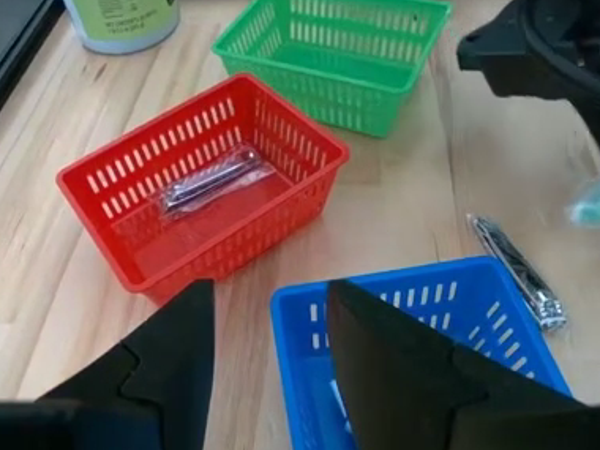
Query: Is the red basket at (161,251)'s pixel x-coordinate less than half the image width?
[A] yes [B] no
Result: [A] yes
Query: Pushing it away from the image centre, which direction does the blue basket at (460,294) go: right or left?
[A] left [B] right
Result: [B] right
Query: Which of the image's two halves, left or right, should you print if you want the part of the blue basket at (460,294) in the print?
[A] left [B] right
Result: [B] right
